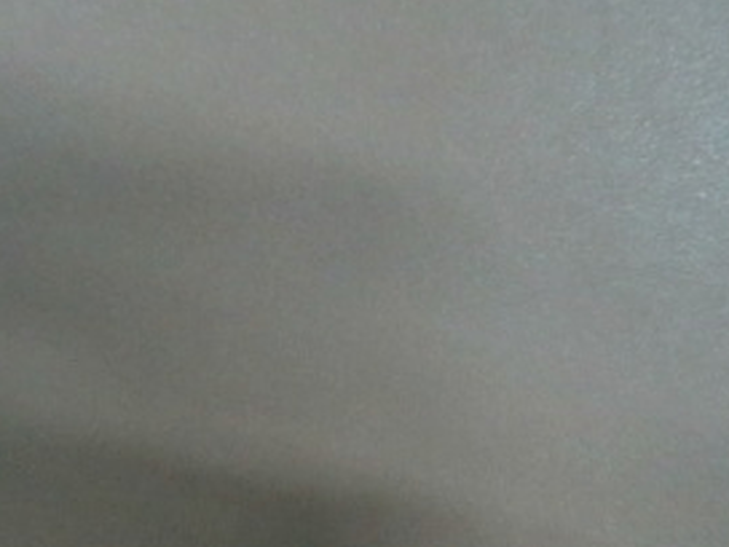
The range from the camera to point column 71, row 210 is 211 mm.
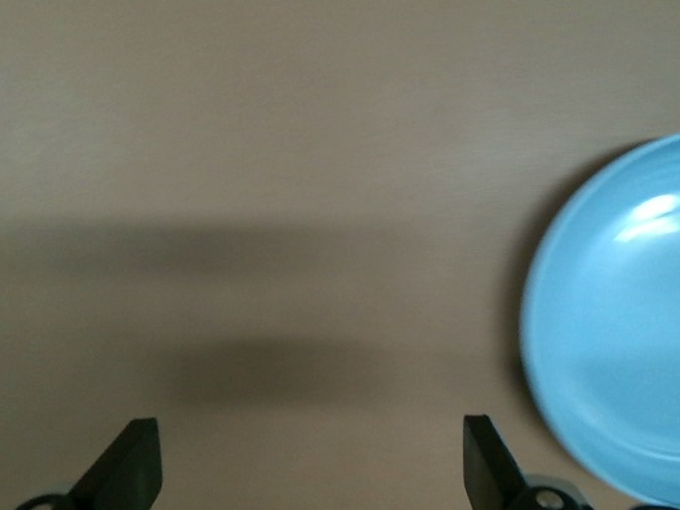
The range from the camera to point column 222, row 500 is 308 mm.
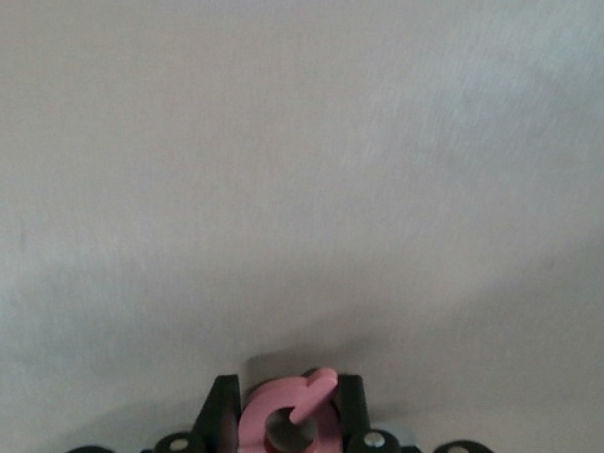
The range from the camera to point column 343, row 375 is 158 mm.
